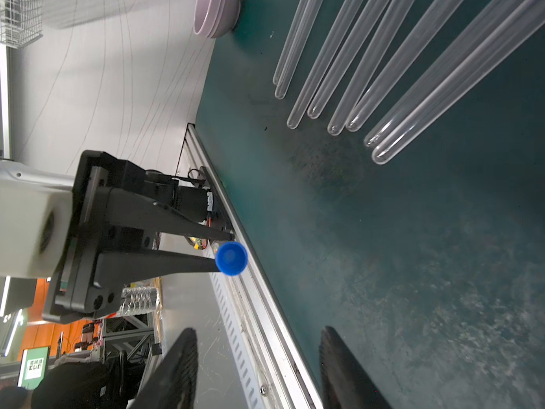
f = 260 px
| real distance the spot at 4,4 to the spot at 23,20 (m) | 0.030 |
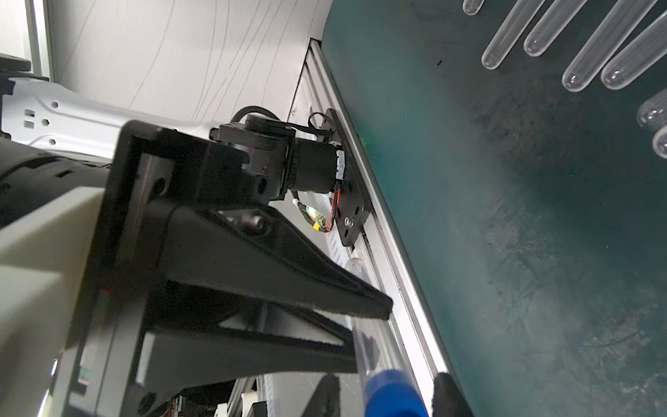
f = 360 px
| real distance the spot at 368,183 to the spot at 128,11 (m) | 0.476 |
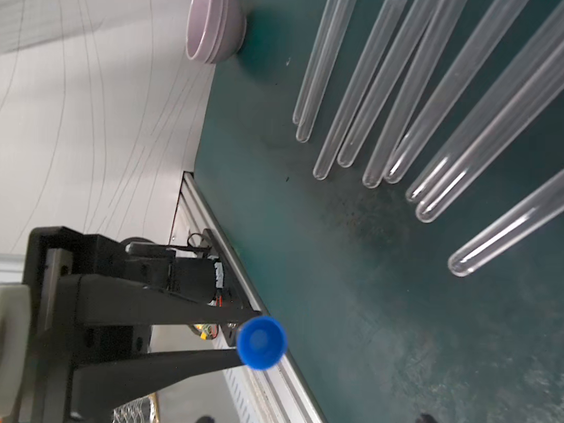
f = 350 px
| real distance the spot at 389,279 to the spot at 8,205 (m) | 0.693 |
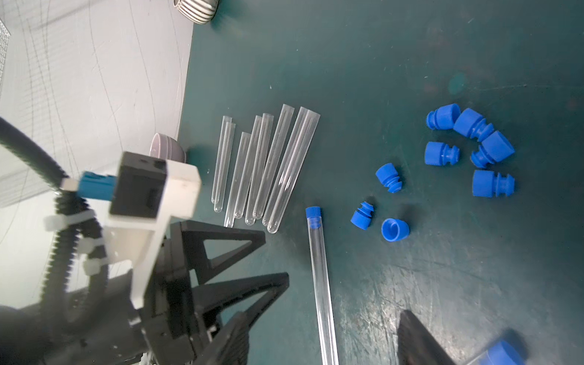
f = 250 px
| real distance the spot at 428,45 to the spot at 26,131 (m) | 0.827 |
